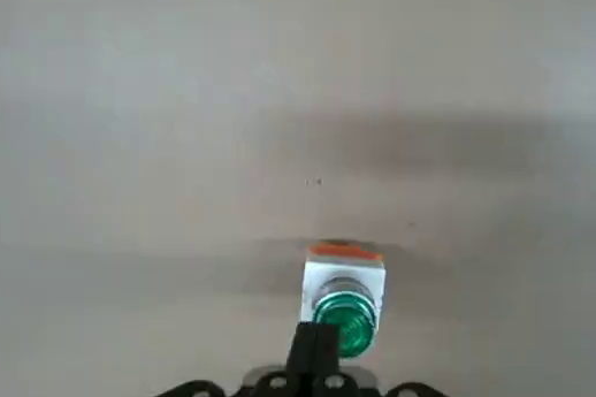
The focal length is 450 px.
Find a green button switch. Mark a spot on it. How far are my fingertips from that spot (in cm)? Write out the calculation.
Where the fingertips would meet: at (320, 346), depth ≈ 15.6 cm
Green button switch: at (348, 310), depth ≈ 17.4 cm
Forward = object depth − fingertip depth = 17.4 − 15.6 = 1.8 cm
Right of the fingertips ≈ 1.0 cm
Down from the fingertips ≈ -0.8 cm
Straight-line distance = √(forward² + right² + down²) = √(1.8² + 1.0² + (-0.8)²) = 2.2 cm
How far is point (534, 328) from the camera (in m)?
0.256
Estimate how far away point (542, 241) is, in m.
0.246
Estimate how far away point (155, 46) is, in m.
0.220
